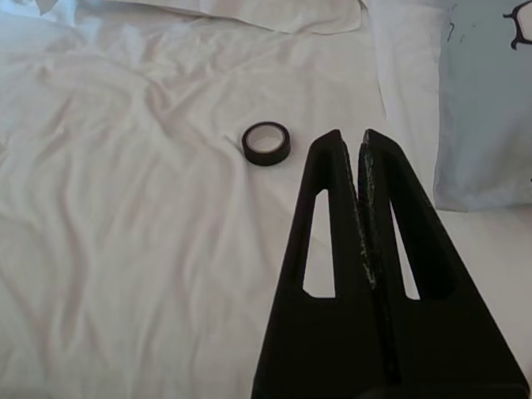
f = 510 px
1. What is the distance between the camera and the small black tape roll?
0.568 meters
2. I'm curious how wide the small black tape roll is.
0.056 meters
